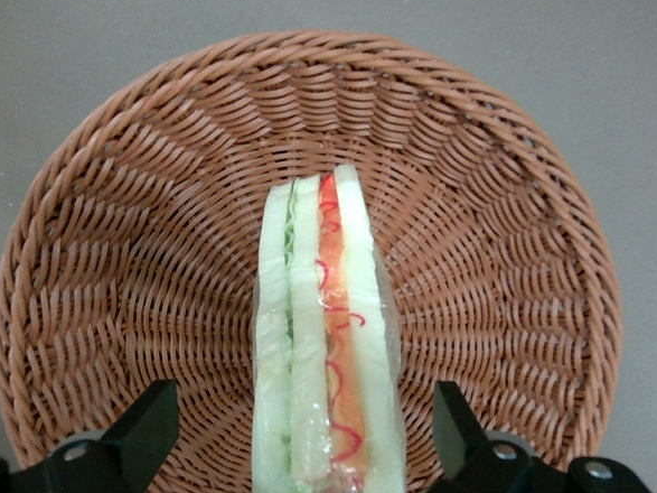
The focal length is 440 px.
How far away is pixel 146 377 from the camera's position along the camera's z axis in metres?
0.245

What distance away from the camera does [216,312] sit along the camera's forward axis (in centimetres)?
24.2

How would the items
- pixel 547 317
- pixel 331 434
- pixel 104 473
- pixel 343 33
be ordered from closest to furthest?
pixel 104 473, pixel 331 434, pixel 343 33, pixel 547 317

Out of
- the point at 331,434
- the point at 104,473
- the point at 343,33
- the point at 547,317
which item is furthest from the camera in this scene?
the point at 547,317

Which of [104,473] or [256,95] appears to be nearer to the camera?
[104,473]

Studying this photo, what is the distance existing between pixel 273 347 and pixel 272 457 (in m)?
0.037

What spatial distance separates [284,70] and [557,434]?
0.222 metres

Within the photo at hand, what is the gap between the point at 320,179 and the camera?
0.214 metres

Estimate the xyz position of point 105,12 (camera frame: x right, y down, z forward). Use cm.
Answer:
(-12.2, -12.7, 24.0)

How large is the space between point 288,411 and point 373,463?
3.1 centimetres

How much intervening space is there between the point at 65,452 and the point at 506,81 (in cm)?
26.2

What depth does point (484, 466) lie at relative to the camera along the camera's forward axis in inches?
3.85

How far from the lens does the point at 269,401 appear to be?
5.71 inches

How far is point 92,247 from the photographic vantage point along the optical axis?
0.222 m

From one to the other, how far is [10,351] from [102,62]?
156 millimetres

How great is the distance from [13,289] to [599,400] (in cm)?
28.0

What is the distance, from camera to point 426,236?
0.775 feet

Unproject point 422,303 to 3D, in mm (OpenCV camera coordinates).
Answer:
(52, 31, 240)

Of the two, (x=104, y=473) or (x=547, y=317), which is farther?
(x=547, y=317)

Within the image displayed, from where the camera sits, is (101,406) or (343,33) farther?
(101,406)

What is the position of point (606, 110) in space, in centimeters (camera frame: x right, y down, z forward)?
(16.3, -8.0, 24.9)

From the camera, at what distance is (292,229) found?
0.194m

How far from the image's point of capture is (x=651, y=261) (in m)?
0.257
